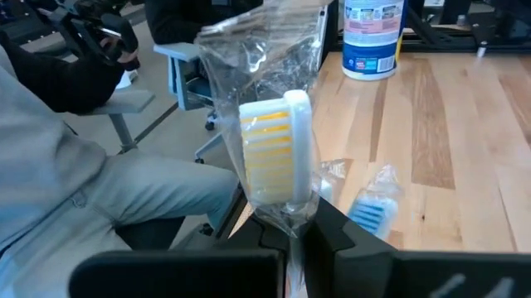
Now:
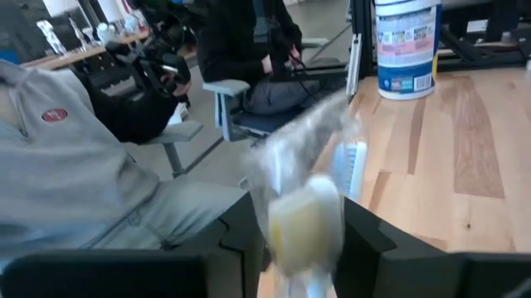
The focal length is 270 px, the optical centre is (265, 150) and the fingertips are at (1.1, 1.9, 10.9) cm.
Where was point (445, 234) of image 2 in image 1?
[403, 226]
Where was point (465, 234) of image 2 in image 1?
[420, 226]
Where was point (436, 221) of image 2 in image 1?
[395, 212]
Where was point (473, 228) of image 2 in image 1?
[427, 219]
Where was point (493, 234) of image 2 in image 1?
[444, 226]
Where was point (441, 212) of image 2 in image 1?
[400, 202]
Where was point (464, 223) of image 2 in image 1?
[419, 215]
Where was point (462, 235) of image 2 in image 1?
[417, 227]
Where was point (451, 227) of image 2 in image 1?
[408, 218]
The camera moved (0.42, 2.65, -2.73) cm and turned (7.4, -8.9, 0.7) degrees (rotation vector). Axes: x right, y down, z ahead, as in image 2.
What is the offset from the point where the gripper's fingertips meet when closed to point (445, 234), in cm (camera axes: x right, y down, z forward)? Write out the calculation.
In image 1: (403, 226)
Lens distortion: small
Without the rotation = (403, 226) rotated by (-7.4, 8.9, -0.7) degrees = (471, 273)
Shift in y = 273 − 234 = 39 px
Pixels from centre = 273 − 150 = 123 px
Depth = (focal length × move down − pixels from centre × move ahead) / shift = (270 × 2.65 − 123 × (-2.73)) / 39 = (715.5 − (-335.79)) / 39 = 1051.29 / 39 = 27.0 cm
Right of the camera ≈ 18.3 cm
Down from the camera ≈ 8.5 cm
From the fingertips = (right, down, depth) − fingertips = (18.3, 8.5, 27.0) − (1.1, 1.9, 10.9) = (17.2, 6.6, 16.1) cm
Would closing now pinch that exact spot? no
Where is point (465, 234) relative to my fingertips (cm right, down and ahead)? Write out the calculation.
In image 1: (420, 226)
Lens distortion: small
Without the rotation = (420, 226) rotated by (-7.4, 8.9, -0.7) degrees = (493, 274)
Shift in y = 274 − 234 = 40 px
Pixels from centre = 274 − 150 = 124 px
Depth = (focal length × move down − pixels from centre × move ahead) / shift = (270 × 2.65 − 124 × (-2.73)) / 40 = (715.5 − (-338.52)) / 40 = 1054.02 / 40 = 26.4 cm
Right of the camera ≈ 19.8 cm
Down from the camera ≈ 8.4 cm
From the fingertips = (right, down, depth) − fingertips = (19.8, 8.4, 26.4) − (1.1, 1.9, 10.9) = (18.7, 6.5, 15.5) cm
Would closing now pinch that exact spot? no
